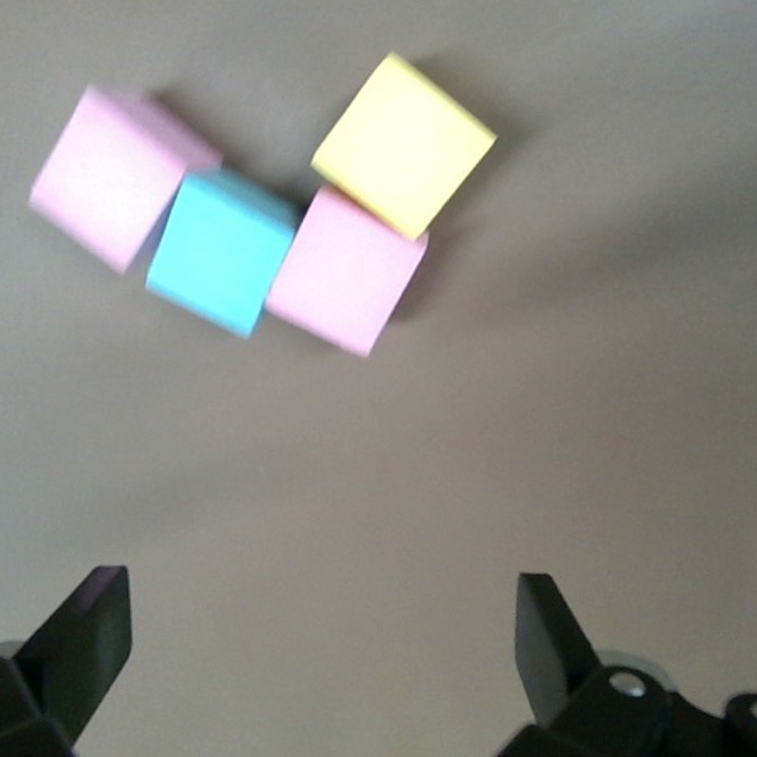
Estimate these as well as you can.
Left or right: in which direction does the small pink foam block @ (121, 156) need to move to be horizontally centred, with the camera kept still?
Right.
Is the yellow foam block @ (403, 146) too wide to go between the gripper's fingers at their full opening of 4 cm?
Yes.
Is the small pink foam block @ (121, 156) less than 4 cm wide?
No.
Direction check: does moving the yellow foam block @ (403, 146) to the small pink foam block @ (121, 156) mean going left or right in the image?
Left.
